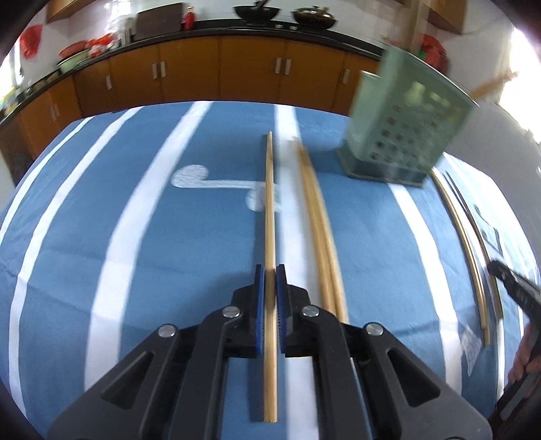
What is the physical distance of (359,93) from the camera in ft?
0.556

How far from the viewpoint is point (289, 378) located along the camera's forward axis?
0.306 ft

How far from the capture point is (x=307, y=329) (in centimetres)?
7.2

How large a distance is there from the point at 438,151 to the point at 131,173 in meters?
0.343

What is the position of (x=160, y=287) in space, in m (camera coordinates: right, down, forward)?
(-0.071, 0.043, 0.117)

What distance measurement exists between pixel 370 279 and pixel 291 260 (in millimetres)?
62

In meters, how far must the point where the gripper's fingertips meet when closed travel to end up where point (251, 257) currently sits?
0.018

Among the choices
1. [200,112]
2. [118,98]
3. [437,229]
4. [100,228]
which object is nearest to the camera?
[100,228]

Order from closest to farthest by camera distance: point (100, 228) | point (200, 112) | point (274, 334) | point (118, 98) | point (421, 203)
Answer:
1. point (274, 334)
2. point (100, 228)
3. point (421, 203)
4. point (200, 112)
5. point (118, 98)

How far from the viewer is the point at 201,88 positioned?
106.0 centimetres

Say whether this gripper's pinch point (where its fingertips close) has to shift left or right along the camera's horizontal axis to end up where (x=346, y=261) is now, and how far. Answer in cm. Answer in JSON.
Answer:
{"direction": "right", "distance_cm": 5.7}

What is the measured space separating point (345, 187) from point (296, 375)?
17.1 cm

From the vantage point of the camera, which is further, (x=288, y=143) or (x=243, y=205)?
(x=288, y=143)

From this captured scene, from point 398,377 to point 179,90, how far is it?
146.8cm

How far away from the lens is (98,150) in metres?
0.197

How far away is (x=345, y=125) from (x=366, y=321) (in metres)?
0.288

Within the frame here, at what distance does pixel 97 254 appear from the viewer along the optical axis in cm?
12.0

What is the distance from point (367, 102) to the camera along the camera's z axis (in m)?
0.160

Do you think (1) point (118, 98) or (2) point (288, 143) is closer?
(2) point (288, 143)

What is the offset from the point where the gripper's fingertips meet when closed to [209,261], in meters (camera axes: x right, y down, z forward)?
(-0.040, -0.008, 0.003)

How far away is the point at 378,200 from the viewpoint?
0.192 meters

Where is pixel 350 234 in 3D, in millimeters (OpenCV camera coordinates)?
(66, 11, 162)

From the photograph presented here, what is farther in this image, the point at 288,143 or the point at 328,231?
the point at 288,143

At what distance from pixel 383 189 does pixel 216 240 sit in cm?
18.3

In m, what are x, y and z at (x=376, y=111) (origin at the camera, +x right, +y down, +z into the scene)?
(0.095, -0.098, 0.149)

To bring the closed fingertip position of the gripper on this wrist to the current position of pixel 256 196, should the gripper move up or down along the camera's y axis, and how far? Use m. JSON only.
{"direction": "up", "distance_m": 0.056}

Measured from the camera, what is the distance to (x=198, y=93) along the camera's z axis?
42.71 inches
